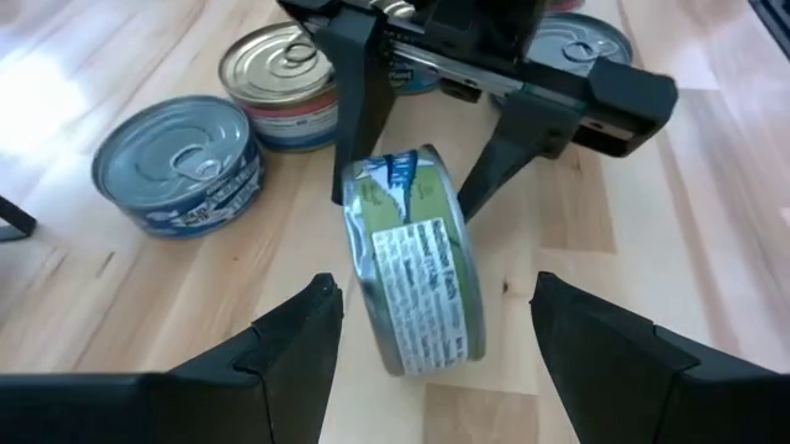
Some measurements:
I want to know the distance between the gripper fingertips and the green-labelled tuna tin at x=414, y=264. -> Approx. 1.6 centimeters
